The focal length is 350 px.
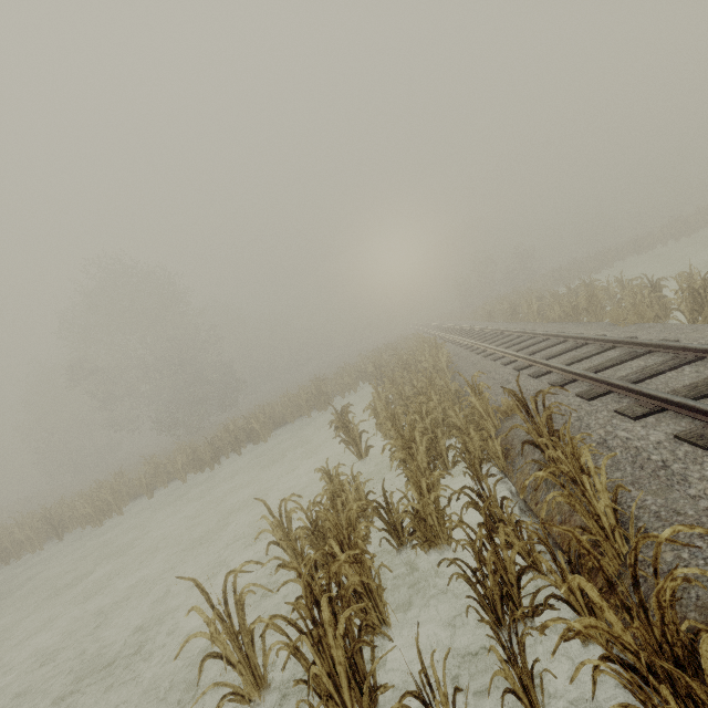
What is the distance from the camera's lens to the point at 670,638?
1.79 m

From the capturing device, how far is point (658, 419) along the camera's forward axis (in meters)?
4.93

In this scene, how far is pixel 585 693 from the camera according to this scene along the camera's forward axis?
3.20m

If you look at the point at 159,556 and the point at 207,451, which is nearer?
the point at 159,556

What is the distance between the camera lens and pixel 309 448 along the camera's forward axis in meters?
15.3

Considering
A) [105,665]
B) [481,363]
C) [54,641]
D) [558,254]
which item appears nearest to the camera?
[105,665]

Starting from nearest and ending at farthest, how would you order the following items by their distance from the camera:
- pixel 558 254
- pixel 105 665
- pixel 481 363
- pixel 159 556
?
pixel 105 665 < pixel 159 556 < pixel 481 363 < pixel 558 254

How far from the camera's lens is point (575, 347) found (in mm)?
9742

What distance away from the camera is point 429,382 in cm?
1195

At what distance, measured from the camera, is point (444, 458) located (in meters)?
7.66

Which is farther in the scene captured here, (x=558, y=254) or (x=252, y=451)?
(x=558, y=254)

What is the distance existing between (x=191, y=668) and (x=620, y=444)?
7254 mm

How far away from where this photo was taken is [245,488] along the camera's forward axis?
13586 millimetres

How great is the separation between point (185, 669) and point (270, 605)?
146 cm

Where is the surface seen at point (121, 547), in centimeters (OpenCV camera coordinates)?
(-850, 705, 1292)

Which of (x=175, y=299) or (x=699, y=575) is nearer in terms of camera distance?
(x=699, y=575)

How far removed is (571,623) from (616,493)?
6.42 feet

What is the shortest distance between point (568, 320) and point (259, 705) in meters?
15.9
